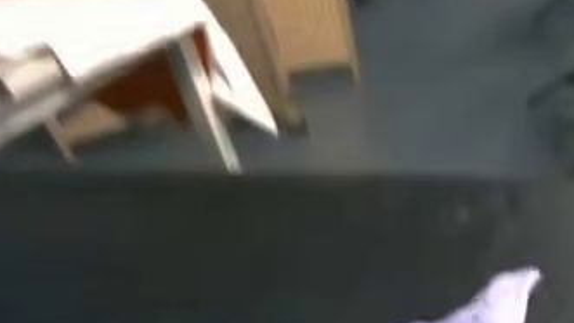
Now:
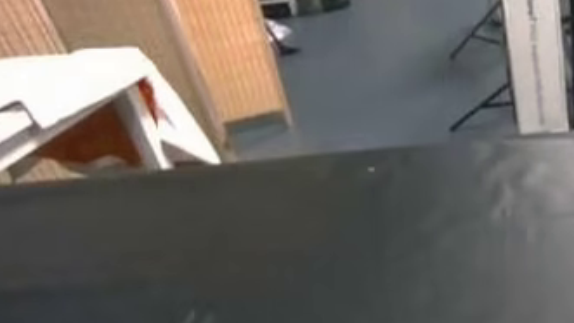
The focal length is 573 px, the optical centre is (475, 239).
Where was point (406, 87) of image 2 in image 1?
[483, 49]
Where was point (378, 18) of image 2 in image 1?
out of view
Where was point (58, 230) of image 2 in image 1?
[33, 250]
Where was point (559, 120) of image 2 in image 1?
out of view
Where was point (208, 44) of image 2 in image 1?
out of view
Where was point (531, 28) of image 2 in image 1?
out of view
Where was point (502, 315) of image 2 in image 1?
out of view
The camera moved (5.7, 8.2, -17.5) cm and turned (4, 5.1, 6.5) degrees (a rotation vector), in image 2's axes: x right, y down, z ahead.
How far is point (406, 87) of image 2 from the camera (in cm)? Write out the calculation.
Same point in image 1: (483, 49)
Lens distortion: small
Without the rotation = (483, 49) rotated by (-4, -5.1, -6.5) degrees = (413, 95)
Parallax in y = 95 - 87 = 8 px, too small to triangulate
Depth by eye ~ 304.6 cm
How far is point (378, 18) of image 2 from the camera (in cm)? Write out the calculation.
Same point in image 1: out of view, so can't triangulate
Depth by eye ~ 432.7 cm
